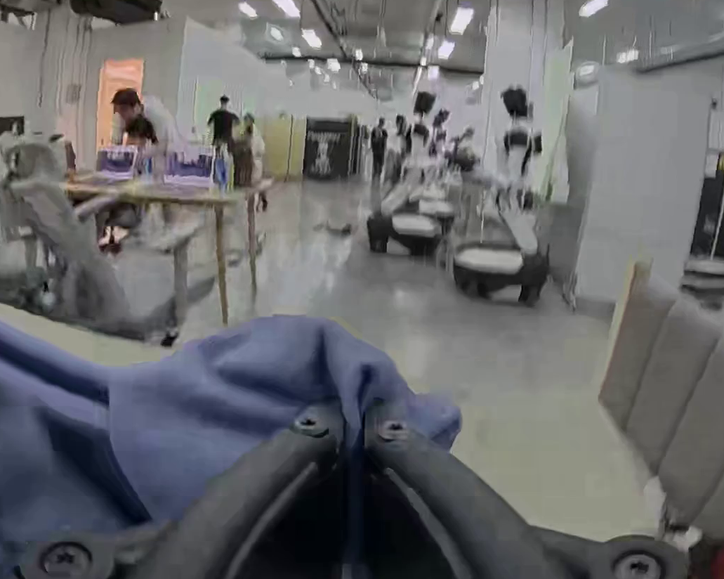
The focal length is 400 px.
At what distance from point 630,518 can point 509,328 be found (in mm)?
1967

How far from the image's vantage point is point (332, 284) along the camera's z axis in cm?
303.5

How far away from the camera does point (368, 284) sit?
10.004 feet

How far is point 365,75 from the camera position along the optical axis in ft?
22.50

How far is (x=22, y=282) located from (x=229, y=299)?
1376mm

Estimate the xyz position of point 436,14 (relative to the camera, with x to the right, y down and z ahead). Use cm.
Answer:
(140.6, -502.2, 610.0)

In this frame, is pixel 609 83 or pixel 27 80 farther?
pixel 27 80

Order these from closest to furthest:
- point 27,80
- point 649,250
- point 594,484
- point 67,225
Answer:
point 594,484
point 67,225
point 649,250
point 27,80

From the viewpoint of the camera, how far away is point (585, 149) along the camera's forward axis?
2.67 m

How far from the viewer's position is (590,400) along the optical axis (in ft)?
3.12

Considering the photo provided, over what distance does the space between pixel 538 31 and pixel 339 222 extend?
396.7 cm

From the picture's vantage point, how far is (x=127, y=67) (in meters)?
5.71

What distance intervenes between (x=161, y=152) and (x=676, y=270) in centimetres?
373.9

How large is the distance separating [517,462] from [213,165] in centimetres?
192.0

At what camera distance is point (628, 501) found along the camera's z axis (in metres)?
0.62

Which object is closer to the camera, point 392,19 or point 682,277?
point 682,277

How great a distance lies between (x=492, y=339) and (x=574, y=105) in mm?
2256

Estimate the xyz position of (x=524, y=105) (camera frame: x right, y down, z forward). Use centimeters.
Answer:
(117.8, -128.9, 250.1)

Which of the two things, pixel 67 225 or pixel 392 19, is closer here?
pixel 67 225

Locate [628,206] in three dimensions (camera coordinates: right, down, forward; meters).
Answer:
(1.986, -0.544, 2.500)

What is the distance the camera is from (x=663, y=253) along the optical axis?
2.54 metres

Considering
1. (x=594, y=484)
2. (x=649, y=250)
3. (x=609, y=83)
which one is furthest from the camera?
(x=649, y=250)

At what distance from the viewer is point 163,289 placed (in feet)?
4.35
